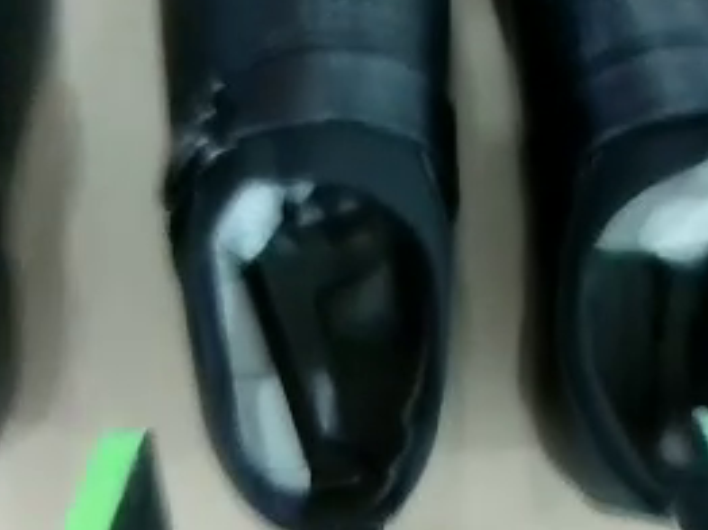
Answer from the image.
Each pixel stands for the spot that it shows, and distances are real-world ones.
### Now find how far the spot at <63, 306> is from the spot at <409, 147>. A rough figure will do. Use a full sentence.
The vector from the spot at <409, 147> to the spot at <63, 306> has a length of 16 cm.

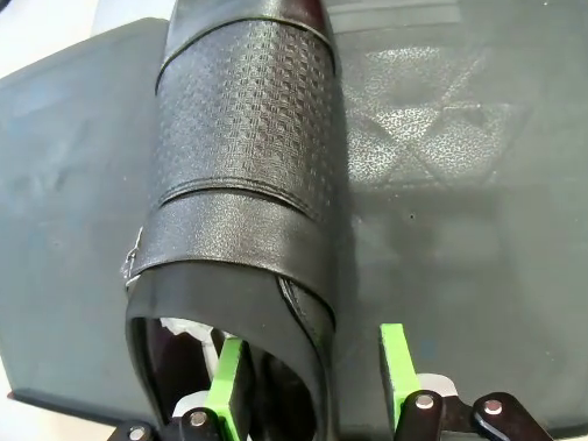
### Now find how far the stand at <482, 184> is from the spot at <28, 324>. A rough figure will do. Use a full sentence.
The vector from the spot at <28, 324> to the stand at <482, 184> has a length of 31 cm.

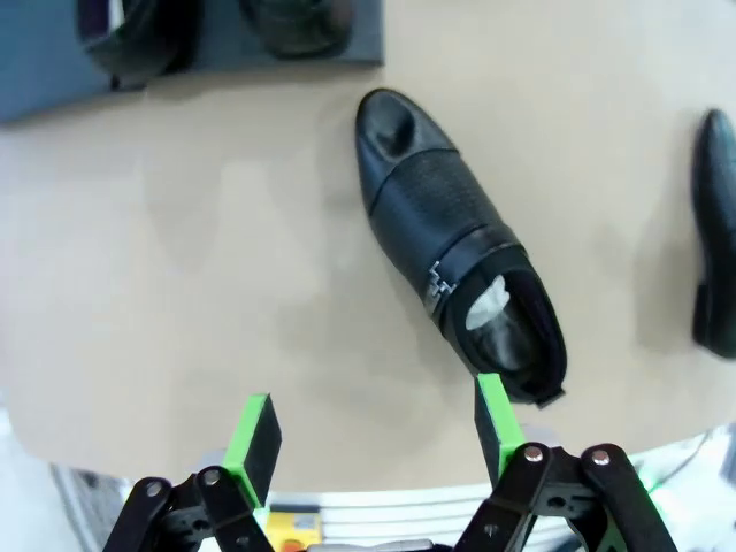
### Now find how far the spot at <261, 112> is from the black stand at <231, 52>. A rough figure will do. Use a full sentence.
The vector from the black stand at <231, 52> to the spot at <261, 112> has a length of 7 cm.

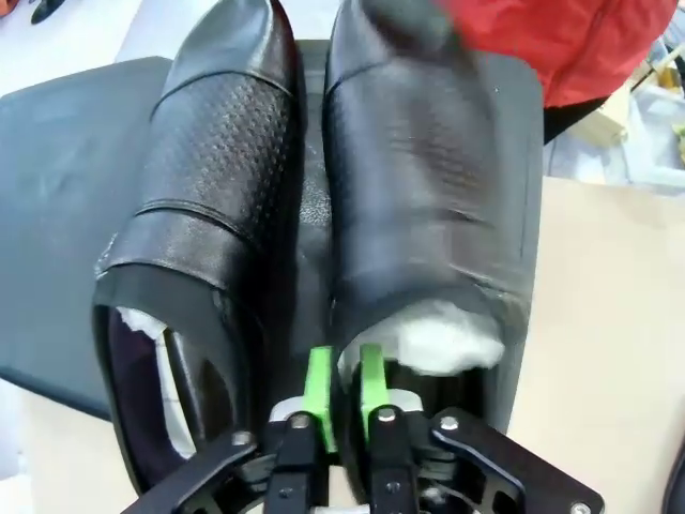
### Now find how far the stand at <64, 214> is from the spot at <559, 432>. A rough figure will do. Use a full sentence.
The vector from the spot at <559, 432> to the stand at <64, 214> has a length of 42 cm.

